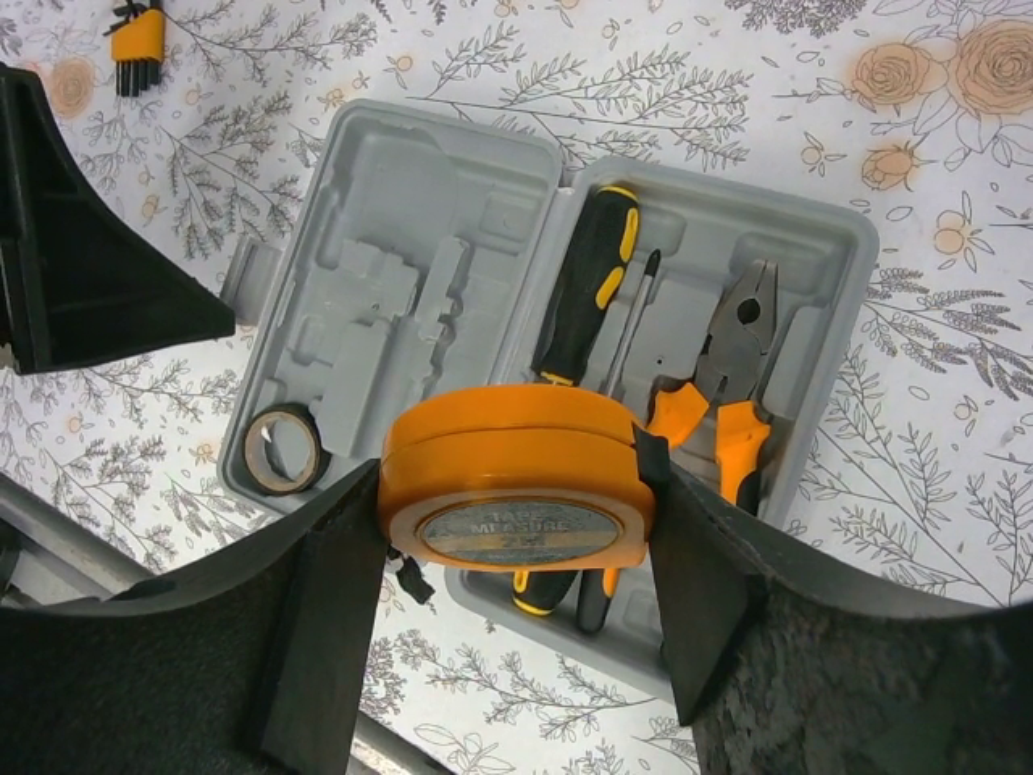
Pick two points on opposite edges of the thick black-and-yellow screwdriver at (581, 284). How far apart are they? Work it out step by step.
Actual size ≈ 2.5 cm
Edges: (557, 276), (614, 295)
Size in the image = sqrt((614 - 557)^2 + (295 - 276)^2) = 60 px
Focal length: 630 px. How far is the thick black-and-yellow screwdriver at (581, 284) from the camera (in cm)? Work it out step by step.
Distance from the camera = focal length * actual size / size in the image = 630 * 2.5 / 60 = 26.2 cm
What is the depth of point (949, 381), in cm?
24.3
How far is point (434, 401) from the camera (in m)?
0.124
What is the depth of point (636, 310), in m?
0.260
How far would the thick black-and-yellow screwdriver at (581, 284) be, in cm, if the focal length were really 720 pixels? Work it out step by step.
Distance from the camera = focal length * actual size / size in the image = 720 * 2.5 / 60 = 30.0 cm
